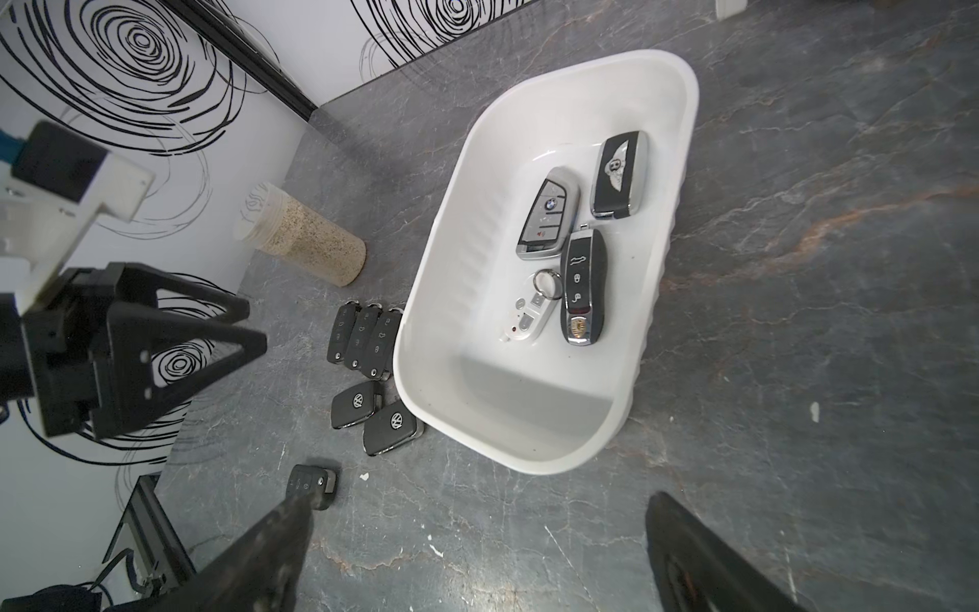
- If you listed the objects in the order a Hebrew reader scans a line, which comes last, the long black chrome-tipped car key located at (586, 256) or the black flip key located at (358, 402)?
- the black flip key
- In image terms, which way, left or right, should the gripper shift to go from the black flip key located at (358, 402) over to the long black chrome-tipped car key located at (586, 256)?
- right
- Suppose a haze effect is added that grows stronger toward the top of the picture; which of the black flip key located at (358, 402) or the long black chrome-tipped car key located at (586, 256) looks hazier?
- the long black chrome-tipped car key
